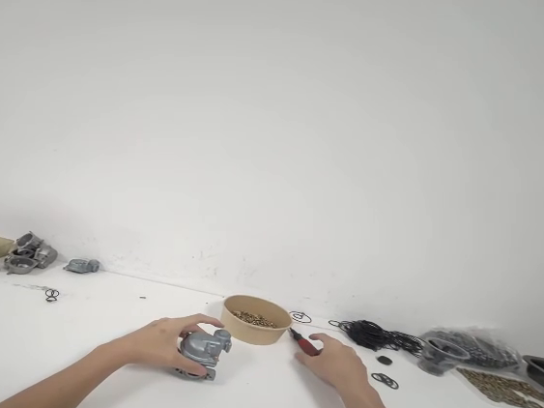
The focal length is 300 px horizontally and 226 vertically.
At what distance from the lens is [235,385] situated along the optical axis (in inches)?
16.37

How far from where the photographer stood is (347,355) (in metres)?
0.50

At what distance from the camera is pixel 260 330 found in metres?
0.58

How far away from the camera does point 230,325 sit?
55.1 cm

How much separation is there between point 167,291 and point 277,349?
29.5cm

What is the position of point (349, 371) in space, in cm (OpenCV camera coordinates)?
(11.3, 32.8, 45.8)

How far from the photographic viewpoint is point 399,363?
0.66m

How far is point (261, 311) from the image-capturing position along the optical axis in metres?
0.67

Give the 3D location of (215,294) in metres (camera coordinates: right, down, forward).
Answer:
(-0.138, 0.300, 0.726)

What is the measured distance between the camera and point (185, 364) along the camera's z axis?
0.36 m

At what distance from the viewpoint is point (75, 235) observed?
71.0cm

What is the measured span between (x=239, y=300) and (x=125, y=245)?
344 mm

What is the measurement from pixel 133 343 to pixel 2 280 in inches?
16.31

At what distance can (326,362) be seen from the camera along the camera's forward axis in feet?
1.59

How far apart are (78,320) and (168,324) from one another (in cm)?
23.0

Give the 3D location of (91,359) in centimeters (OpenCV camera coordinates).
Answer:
(-21.2, 24.9, 29.5)
